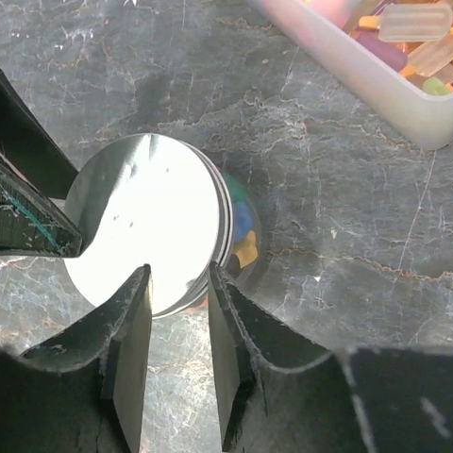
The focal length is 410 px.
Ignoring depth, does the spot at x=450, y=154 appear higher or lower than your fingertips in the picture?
Higher.
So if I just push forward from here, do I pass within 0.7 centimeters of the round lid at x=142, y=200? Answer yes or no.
No.
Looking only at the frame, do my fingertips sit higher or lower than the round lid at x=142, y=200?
Lower.
